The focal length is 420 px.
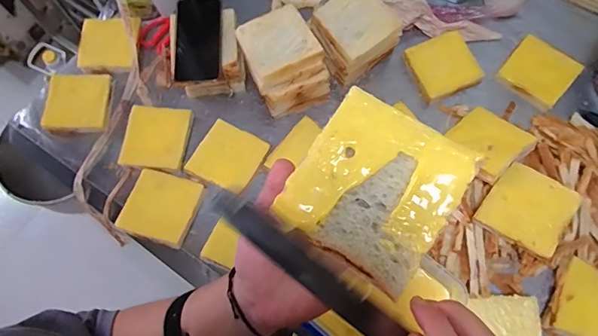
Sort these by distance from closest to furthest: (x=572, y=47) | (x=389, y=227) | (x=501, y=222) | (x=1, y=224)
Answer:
(x=389, y=227) < (x=501, y=222) < (x=572, y=47) < (x=1, y=224)

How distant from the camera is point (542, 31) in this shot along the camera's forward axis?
860 millimetres

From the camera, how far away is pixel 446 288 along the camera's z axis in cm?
58.3

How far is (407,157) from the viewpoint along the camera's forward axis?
0.944 feet

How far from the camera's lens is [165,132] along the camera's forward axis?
716 millimetres

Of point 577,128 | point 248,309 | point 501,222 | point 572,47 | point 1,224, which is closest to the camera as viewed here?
point 248,309

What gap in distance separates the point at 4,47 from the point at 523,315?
1.794 metres

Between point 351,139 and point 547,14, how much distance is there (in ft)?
2.540

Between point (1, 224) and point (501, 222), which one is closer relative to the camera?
point (501, 222)

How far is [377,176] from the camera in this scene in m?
0.289

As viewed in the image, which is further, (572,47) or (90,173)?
(572,47)

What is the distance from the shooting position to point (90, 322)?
400mm

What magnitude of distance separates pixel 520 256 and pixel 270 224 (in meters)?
0.552

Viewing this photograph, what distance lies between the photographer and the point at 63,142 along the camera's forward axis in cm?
74.1

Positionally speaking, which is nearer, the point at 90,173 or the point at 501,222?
the point at 501,222

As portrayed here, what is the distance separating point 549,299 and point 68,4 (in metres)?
1.624

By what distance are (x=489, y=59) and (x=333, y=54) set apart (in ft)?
0.999

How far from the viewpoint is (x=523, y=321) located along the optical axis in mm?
603

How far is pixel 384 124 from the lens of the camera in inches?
11.56

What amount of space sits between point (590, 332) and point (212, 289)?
1.817 feet

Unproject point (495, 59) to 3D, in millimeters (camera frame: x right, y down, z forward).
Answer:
(363, -201, 779)

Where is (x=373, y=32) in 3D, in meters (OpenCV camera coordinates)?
(0.121, -0.222, 0.688)

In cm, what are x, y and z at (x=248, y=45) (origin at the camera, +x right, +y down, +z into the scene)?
(-8.1, -19.6, 67.3)
